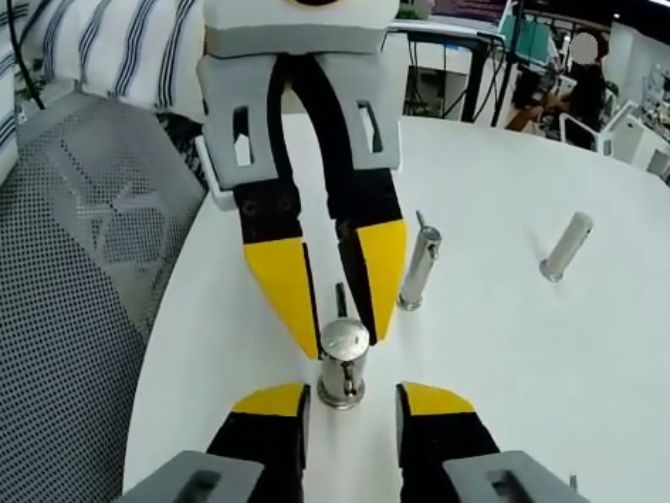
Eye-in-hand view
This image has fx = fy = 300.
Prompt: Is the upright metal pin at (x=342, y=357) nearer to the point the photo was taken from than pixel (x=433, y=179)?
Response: yes

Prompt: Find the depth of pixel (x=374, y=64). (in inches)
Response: Somewhere near 4.7 inches.

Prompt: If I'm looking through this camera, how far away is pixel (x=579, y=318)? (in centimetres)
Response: Depth: 18.5 centimetres.

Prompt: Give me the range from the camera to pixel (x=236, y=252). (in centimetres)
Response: Maybe 23.2 centimetres.

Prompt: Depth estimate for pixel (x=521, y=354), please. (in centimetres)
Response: The camera is 16.8 centimetres from pixel (x=521, y=354).

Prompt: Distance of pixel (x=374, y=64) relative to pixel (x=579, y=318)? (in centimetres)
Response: About 24.4 centimetres, straight-line.

